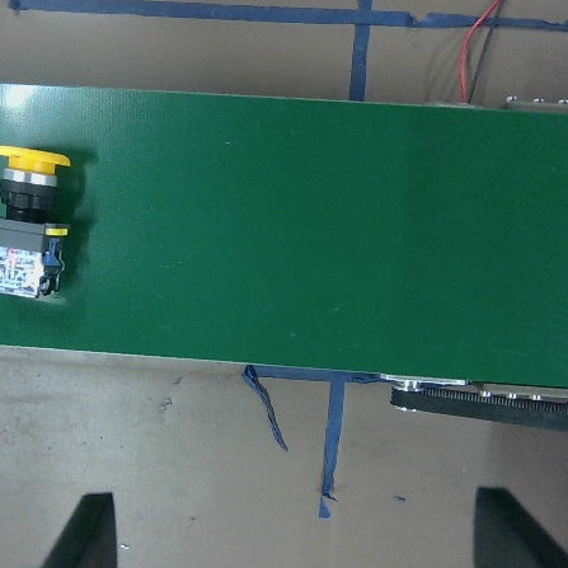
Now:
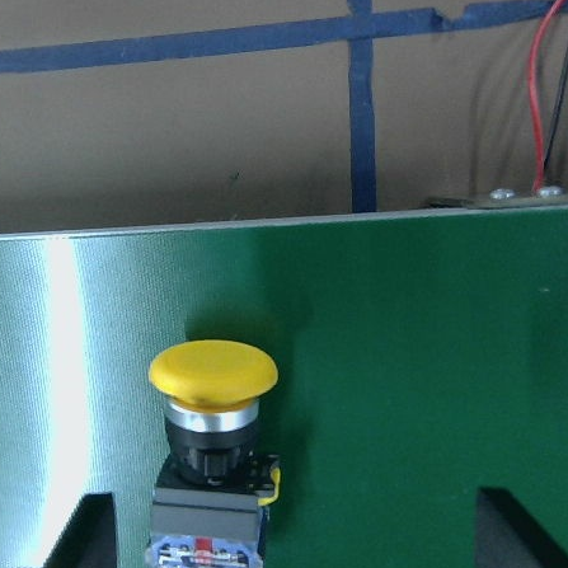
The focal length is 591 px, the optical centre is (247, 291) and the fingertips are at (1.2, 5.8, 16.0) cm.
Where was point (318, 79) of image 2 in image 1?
[333, 44]
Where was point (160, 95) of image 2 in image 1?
[231, 41]
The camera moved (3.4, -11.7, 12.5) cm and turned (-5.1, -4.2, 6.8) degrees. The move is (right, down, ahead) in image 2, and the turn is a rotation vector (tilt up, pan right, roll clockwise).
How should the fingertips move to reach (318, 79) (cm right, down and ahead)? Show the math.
In image 1: (333, 44)
Lens distortion: small
With the camera's turn undone = (333, 44) rotated by (5.1, 4.2, -6.8) degrees = (348, -35)
Disparity in y = -35 - 79 = -114 px
Pixels from centre = -35 - 291 = -326 px
Depth = (focal length · move down - pixels from centre · move ahead) / disparity = (591 · (-11.7) - (-326) · 12.5) / (-114) = (-6914.7 - (-4075)) / (-114) = -2839.7 / (-114) = 24.9 cm
Right of the camera = (x - centre x) · depth / focal length = (318 - 247) · 24.9 / 591 = 3.0 cm
Down from the camera = (y - centre y) · depth / focal length = (79 - 291) · 24.9 / 591 = -8.9 cm
Offset = (right, down, depth) - fingertips = (3.0, -8.9, 24.9) - (1.2, 5.8, 16.0) = (1.8, -14.7, 8.9) cm
If I closed now, would that point be between the fingertips? no
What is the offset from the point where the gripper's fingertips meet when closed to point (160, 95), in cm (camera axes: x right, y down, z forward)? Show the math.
In image 1: (231, 41)
Lens distortion: small
With the camera's turn undone = (231, 41) rotated by (5.1, 4.2, -6.8) degrees = (241, -22)
Disparity in y = -22 - 95 = -117 px
Pixels from centre = -22 - 291 = -313 px
Depth = (focal length · move down - pixels from centre · move ahead) / disparity = (591 · (-11.7) - (-313) · 12.5) / (-117) = (-6914.7 - (-3912.5)) / (-117) = -3002.2 / (-117) = 25.7 cm
Right of the camera = (x - centre x) · depth / focal length = (160 - 247) · 25.7 / 591 = -3.8 cm
Down from the camera = (y - centre y) · depth / focal length = (95 - 291) · 25.7 / 591 = -8.5 cm
Offset = (right, down, depth) - fingertips = (-3.8, -8.5, 25.7) - (1.2, 5.8, 16.0) = (-5.0, -14.3, 9.7) cm
If I closed now, would that point be between the fingertips? no
